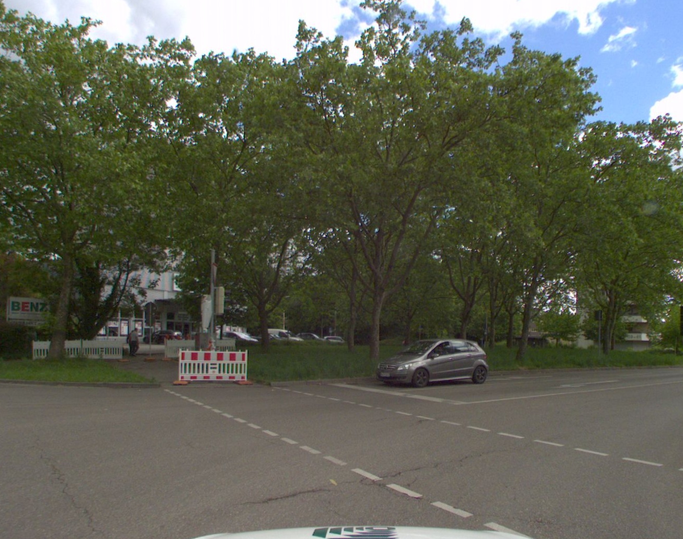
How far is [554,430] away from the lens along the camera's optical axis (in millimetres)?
8349

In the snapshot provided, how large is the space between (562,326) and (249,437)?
66.6 meters

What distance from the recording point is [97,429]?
26.6 feet

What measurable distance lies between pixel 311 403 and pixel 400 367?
5.25m

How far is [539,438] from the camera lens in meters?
7.59

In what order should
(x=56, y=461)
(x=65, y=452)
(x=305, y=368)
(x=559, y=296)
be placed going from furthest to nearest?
(x=559, y=296), (x=305, y=368), (x=65, y=452), (x=56, y=461)

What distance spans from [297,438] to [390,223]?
10997 millimetres

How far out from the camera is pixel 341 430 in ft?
27.0

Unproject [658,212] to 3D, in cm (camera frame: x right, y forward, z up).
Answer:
(1482, 2399, 255)

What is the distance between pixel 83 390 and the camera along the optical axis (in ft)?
46.8

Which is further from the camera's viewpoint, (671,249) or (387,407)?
(671,249)

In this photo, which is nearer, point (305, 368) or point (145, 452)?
point (145, 452)

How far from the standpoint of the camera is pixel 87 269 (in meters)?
29.6

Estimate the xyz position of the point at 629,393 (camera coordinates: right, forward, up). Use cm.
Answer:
(829, 1414, -352)

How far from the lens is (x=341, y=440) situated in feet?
24.3

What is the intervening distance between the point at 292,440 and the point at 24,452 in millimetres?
3525

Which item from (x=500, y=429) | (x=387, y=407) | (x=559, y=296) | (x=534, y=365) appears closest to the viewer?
(x=500, y=429)

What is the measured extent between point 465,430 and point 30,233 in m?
23.4

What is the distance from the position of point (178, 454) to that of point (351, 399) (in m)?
6.71

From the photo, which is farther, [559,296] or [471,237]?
[559,296]

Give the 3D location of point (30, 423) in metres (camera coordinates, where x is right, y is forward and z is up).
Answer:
(-5.32, 8.48, -2.62)

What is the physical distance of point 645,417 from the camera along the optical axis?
32.0 feet

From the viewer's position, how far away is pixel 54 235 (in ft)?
89.0
